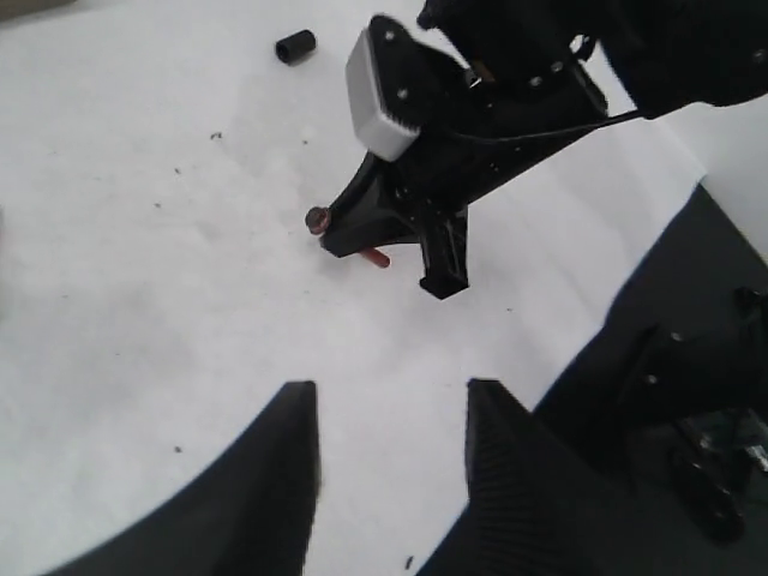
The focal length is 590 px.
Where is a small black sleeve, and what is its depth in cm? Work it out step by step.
Position in the image: (295, 46)
Edge pixels: (290, 35), (303, 60)
Size in pixels = √((303 − 290)² + (60 − 35)²) = 28 px
True size ≈ 2.5 cm
Depth = focal length × true size / size in pixels = 590 × 2.5 / 28 = 52.7 cm
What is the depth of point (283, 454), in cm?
8.8
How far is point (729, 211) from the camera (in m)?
0.780
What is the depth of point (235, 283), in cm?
38.6
